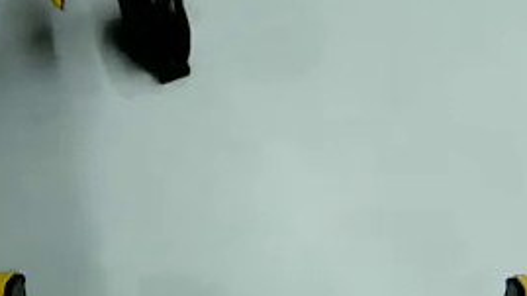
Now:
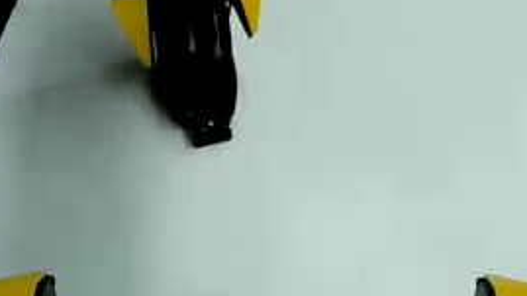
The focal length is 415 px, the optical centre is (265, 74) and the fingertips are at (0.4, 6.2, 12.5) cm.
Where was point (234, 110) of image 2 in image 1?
[189, 53]
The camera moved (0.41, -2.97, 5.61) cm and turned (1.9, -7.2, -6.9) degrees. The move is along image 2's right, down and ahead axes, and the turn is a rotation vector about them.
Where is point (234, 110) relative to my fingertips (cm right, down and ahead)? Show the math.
In image 1: (189, 53)
Lens distortion: small
Corrected for the turn = (189, 53) rotated by (-1.9, 7.2, 6.9) degrees = (244, 61)
Parallax in y = 61 - 110 = -49 px
Pixels from centre = 61 - 74 = -13 px
Depth = (focal length * move down - pixels from centre * move ahead) / parallax = (415 * (-2.97) - (-13) * 5.61) / (-49) = (-1232.55 - (-72.93)) / (-49) = -1159.62 / (-49) = 23.7 cm
Right of the camera = (x - centre x) * depth / focal length = (234 - 265) * 23.7 / 415 = -1.8 cm
Down from the camera = (y - centre y) * depth / focal length = (110 - 74) * 23.7 / 415 = 2.1 cm
Offset = (right, down, depth) - fingertips = (-1.8, 2.1, 23.7) - (0.4, 6.2, 12.5) = (-2.2, -4.1, 11.2) cm
Between the fingers? no
